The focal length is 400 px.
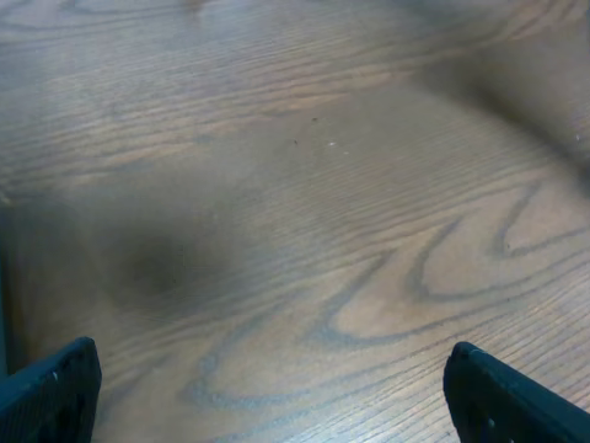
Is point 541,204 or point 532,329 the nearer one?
point 532,329

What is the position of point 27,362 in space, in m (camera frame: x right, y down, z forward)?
(-0.203, 0.107, 0.290)

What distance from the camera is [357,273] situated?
36.4 cm

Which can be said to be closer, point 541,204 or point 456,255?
point 456,255

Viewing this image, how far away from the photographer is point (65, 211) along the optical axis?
347mm

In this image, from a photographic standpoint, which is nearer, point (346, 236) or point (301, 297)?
point (301, 297)

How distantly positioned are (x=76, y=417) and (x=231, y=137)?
351 millimetres

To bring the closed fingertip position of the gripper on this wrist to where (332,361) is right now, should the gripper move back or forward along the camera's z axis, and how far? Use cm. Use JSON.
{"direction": "forward", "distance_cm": 23.3}

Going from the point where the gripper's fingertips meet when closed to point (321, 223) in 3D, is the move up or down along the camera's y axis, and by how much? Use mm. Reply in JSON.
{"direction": "up", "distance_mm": 32}

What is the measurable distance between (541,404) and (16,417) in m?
0.086

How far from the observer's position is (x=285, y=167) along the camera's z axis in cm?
40.1

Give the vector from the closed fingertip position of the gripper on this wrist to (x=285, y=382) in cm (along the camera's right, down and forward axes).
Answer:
(-0.2, 9.3, 21.9)

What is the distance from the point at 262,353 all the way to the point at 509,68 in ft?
1.537

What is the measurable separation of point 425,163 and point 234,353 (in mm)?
276

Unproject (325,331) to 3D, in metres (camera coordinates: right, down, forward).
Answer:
(0.025, 0.092, 0.337)

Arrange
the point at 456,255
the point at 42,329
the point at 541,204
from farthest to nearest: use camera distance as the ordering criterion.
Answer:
the point at 541,204 → the point at 456,255 → the point at 42,329

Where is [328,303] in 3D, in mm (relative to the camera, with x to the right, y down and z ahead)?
(29, 71, 348)

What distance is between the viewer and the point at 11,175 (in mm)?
354

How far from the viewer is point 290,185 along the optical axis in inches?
15.48

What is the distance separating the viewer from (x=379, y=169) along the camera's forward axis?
0.419m

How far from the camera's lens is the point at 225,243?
1.170ft

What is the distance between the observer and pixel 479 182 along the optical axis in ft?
1.416

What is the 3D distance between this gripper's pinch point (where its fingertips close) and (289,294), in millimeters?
252

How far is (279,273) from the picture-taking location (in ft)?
1.156

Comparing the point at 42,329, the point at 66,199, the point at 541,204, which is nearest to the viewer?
the point at 42,329

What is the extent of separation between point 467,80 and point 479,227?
7.90 inches

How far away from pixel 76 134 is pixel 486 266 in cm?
41.9
